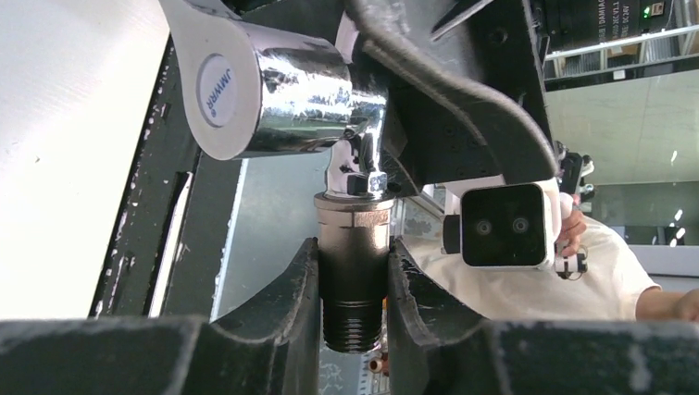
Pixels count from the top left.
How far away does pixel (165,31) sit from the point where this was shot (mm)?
Estimated at 412 millimeters.
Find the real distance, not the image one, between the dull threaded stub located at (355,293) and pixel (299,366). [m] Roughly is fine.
Best guess: 0.05 meters.
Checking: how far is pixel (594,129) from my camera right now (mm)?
The depth is 4078 millimeters.
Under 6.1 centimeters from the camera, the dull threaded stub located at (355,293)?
Nope
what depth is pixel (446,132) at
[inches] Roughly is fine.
I'd say 7 inches.
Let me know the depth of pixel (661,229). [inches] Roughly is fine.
It's roughly 163 inches from the lens.
